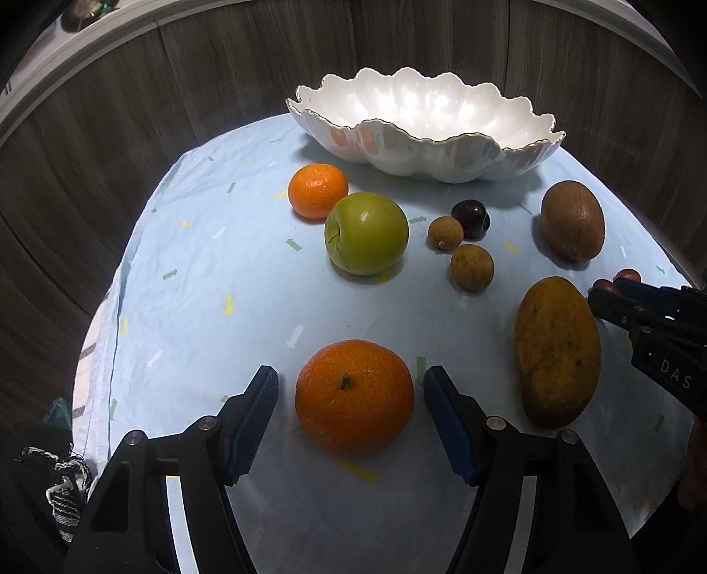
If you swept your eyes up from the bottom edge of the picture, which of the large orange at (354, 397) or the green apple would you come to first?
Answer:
the large orange
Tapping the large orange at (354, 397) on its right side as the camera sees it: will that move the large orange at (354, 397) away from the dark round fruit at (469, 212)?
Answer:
yes
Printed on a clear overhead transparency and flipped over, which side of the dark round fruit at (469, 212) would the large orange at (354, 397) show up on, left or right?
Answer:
right
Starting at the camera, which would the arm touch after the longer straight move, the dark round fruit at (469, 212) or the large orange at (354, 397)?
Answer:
the dark round fruit
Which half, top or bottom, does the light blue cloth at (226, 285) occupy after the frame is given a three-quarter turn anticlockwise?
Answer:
top
